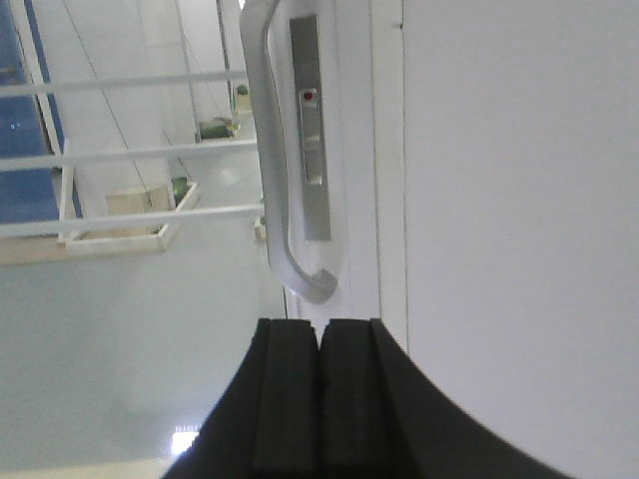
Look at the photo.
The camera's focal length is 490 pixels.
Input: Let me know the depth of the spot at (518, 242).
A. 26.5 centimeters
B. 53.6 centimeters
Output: B.
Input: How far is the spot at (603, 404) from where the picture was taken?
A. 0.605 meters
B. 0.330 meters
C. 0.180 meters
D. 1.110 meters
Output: A.
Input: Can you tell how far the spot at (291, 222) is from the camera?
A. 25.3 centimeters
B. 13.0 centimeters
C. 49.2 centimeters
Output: C.
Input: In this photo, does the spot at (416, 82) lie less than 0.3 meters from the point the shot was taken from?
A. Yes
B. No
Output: B.
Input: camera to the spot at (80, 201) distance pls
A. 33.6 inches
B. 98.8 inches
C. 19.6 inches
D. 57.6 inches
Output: C.
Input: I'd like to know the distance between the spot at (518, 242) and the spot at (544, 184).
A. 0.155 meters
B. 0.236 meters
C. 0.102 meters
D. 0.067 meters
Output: D.
